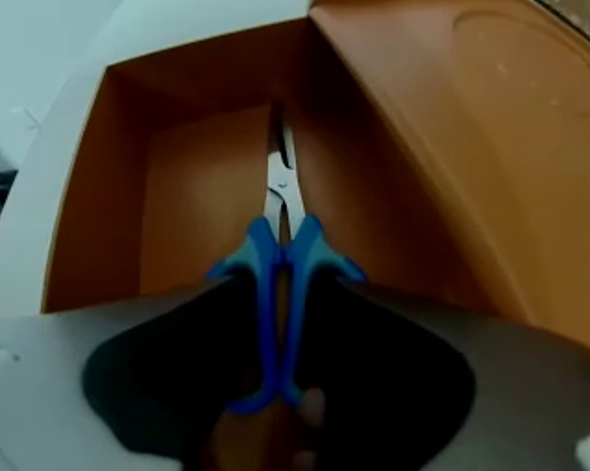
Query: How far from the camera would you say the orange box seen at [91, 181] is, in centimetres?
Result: The depth is 10.2cm.
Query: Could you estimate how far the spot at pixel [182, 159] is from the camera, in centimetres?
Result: Around 15.6cm.
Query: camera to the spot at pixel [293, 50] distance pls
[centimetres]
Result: That's 13.0cm.
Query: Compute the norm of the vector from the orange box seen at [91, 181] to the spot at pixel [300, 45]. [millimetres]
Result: Looks like 126mm.
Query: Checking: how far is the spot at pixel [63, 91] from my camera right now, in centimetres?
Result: It's 18.8cm away.
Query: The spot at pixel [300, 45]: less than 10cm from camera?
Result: No
